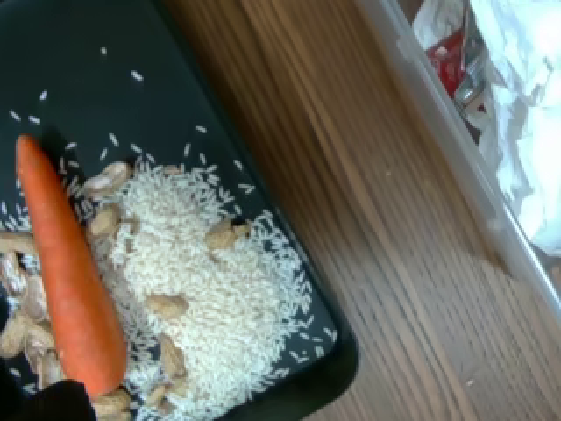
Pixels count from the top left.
Question: Please determine whether the point at column 432, row 342 is closer to the camera than the point at column 512, row 183.
Answer: no

Question: Give me the range from the camera to the point at column 65, row 11. Answer in millimetres. Number only.
Answer: 316

Question: Find the depth of the point at column 277, row 155. Answer in millimetres. Number only.
Answer: 313

Question: The point at column 497, row 39 or the point at column 332, row 65: which one is farther away from the camera?
Answer: point at column 332, row 65

Question: The point at column 353, row 249 — depth, in millimetres? Number only.
Answer: 313

